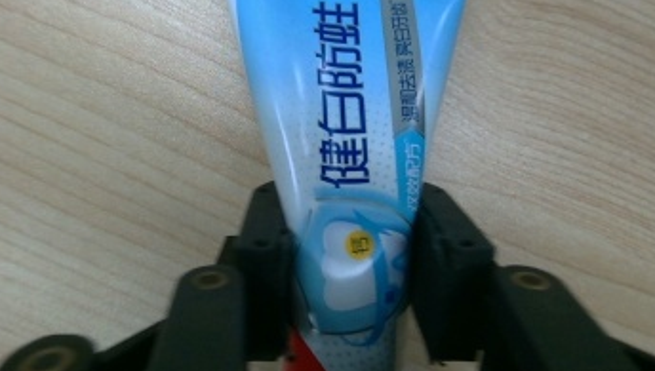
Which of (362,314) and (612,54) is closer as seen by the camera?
(362,314)

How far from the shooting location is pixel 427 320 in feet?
0.260

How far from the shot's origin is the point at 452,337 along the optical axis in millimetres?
76

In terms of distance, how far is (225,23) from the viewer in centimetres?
11.0

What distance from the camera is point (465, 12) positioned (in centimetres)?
11.3

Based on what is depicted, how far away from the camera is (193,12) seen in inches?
4.29

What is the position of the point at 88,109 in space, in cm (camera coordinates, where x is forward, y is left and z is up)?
(11.0, 6.5, 2.1)

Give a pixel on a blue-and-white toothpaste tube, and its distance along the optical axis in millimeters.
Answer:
(351, 120), 74 millimeters

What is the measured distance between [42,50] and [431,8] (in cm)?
10.1

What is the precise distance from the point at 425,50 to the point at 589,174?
73 millimetres

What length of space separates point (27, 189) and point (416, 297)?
0.349 ft

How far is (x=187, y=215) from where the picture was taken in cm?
11.3

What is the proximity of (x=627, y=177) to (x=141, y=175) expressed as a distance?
0.445 ft

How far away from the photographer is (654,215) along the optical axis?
0.120 m

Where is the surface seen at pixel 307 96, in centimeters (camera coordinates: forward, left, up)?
(7.4, 0.4, 1.6)

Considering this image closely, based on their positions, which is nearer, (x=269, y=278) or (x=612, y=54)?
(x=269, y=278)

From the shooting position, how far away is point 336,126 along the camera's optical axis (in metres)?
0.074
